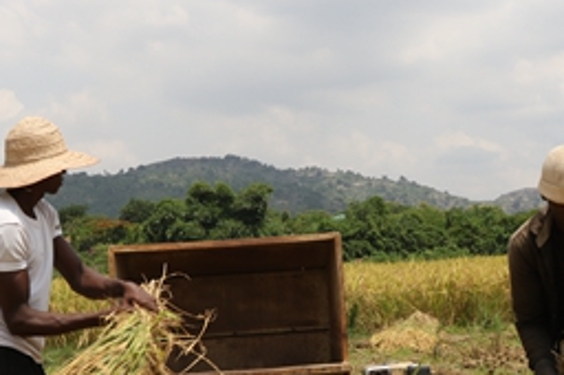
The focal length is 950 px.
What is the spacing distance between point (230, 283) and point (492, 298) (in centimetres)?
872

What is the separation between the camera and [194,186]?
29993mm

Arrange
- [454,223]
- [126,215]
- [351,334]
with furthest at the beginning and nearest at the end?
[126,215]
[454,223]
[351,334]

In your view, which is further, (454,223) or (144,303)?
(454,223)

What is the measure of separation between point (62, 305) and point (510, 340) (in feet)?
19.1

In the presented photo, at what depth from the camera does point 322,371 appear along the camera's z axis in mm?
3746

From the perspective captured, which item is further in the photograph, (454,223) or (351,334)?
(454,223)

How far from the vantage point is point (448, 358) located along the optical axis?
10.3 meters

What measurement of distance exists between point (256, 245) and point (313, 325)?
2.57 feet

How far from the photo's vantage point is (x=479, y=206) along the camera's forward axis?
110 feet

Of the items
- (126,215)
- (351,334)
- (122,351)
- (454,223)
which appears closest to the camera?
(122,351)

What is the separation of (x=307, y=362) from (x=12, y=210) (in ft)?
7.44

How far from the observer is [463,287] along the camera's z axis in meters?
13.2

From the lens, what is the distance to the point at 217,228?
2904cm

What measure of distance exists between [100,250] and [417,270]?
1840 centimetres

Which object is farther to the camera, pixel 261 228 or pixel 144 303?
pixel 261 228

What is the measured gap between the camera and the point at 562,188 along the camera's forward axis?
348 centimetres

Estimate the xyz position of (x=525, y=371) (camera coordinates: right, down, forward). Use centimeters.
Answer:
(249, 188, 960)

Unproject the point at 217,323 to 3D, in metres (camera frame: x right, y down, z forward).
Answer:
(-0.35, 0.74, 5.11)

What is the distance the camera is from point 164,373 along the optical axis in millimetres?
2790

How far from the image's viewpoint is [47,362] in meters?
10.9

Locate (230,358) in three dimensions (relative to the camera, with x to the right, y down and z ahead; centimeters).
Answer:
(-29, 94, 516)

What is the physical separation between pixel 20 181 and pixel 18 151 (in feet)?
0.64
